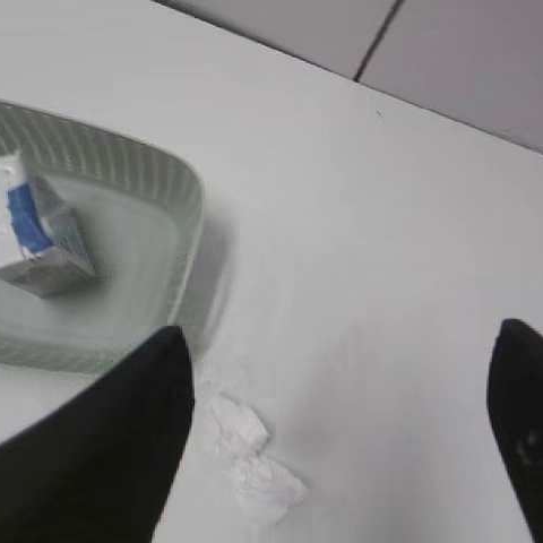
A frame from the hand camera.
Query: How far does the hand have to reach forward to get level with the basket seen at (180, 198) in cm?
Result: 28 cm
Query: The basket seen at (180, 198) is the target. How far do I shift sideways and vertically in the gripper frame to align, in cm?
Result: left: 11 cm and down: 6 cm
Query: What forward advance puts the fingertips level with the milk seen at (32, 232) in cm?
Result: 20 cm
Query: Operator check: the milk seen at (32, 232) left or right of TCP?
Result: left
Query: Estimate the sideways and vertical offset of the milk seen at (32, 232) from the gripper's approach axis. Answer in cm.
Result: left: 17 cm and down: 5 cm
